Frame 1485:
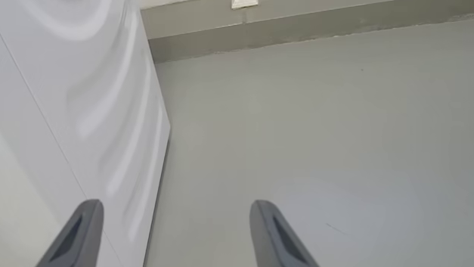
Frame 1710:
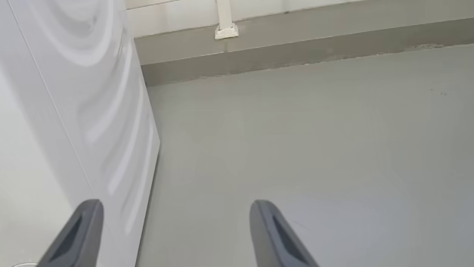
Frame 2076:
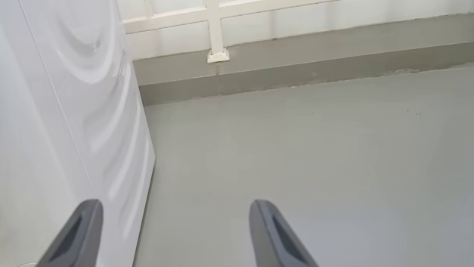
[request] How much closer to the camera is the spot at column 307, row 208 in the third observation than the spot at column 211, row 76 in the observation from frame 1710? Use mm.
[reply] 381 mm
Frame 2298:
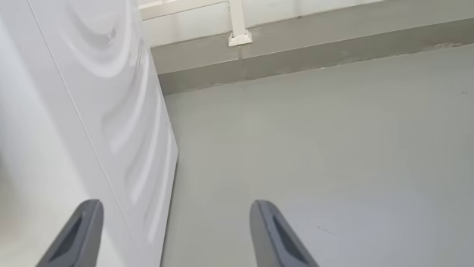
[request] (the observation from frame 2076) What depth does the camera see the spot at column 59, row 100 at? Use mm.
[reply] 392 mm
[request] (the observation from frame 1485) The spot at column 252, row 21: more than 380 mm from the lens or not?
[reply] yes
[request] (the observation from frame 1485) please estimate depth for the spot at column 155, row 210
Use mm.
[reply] 559 mm
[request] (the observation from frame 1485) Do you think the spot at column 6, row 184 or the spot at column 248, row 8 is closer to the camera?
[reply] the spot at column 6, row 184
